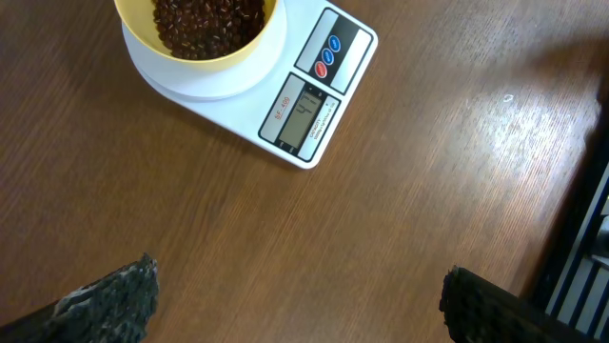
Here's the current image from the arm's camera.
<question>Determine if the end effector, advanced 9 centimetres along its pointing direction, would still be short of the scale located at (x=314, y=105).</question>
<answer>Yes</answer>
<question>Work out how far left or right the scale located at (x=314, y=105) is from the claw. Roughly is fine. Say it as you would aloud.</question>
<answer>Right one centimetre</answer>
